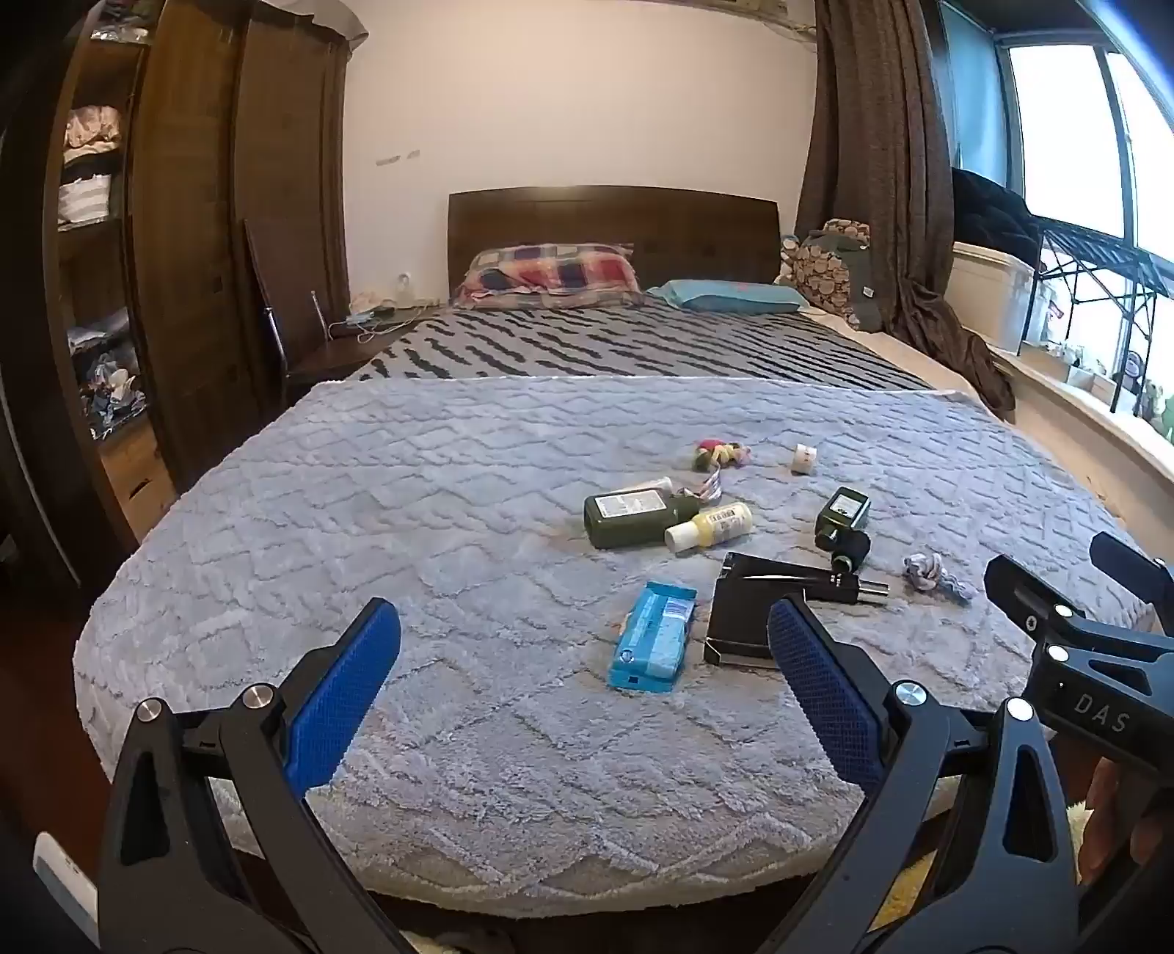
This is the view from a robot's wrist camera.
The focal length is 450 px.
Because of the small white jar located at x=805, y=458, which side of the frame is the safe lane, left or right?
left
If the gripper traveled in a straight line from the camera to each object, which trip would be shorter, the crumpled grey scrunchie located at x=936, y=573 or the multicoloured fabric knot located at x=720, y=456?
the crumpled grey scrunchie
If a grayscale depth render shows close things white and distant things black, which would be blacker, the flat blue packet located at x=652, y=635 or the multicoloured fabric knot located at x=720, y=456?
the multicoloured fabric knot
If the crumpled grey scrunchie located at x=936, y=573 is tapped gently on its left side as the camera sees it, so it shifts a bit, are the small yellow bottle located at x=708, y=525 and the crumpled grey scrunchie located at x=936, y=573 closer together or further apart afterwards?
further apart
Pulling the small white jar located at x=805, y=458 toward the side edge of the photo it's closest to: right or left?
right
